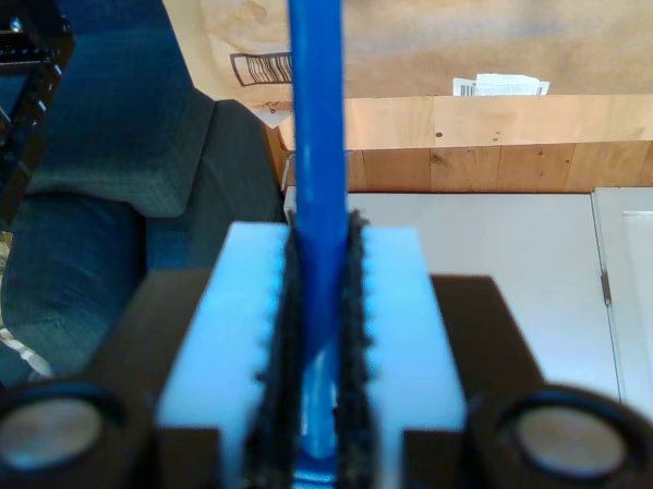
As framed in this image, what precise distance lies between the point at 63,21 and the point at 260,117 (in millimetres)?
194

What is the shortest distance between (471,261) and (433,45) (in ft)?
4.790

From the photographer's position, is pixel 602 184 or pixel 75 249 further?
pixel 602 184

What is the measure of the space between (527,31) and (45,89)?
39.8 centimetres

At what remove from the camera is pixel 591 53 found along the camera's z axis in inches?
19.40

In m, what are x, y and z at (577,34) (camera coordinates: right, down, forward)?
(0.180, -0.151, 0.478)

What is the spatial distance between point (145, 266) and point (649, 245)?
136.6 cm

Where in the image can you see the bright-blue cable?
(315, 118)

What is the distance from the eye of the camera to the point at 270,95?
22.47 inches

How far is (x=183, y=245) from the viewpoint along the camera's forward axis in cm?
122.2

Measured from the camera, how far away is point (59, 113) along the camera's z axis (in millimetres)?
1202

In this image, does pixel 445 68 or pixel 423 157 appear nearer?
pixel 445 68

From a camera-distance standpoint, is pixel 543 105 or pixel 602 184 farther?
pixel 602 184

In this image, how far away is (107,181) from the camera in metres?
1.116

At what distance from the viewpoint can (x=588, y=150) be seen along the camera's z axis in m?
1.845

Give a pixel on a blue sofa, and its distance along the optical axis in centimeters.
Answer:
(92, 205), 113.2 centimeters

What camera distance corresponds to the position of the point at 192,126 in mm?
1244

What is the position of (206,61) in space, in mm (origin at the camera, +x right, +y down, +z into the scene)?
(-97, -149, 545)

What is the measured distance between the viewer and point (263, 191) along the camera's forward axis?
1846mm
